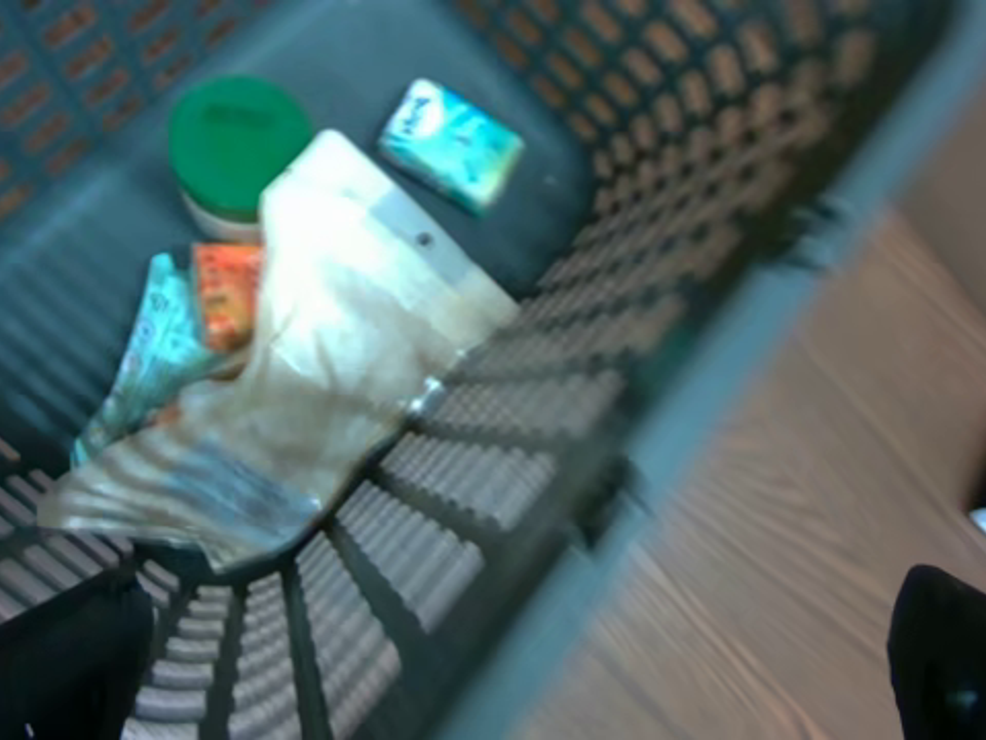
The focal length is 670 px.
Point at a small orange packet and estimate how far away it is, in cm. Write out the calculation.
Position in the image: (224, 264)
Edge pixels: (228, 245), (228, 352)
Apparent span = 352 - 245 = 107 px
Physical span ≈ 5.6 cm
Depth = focal length * physical span / apparent span = 670 * 5.6 / 107 = 35.1 cm
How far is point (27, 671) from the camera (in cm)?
7.0
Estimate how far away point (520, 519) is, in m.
0.190
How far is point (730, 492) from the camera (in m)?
0.497
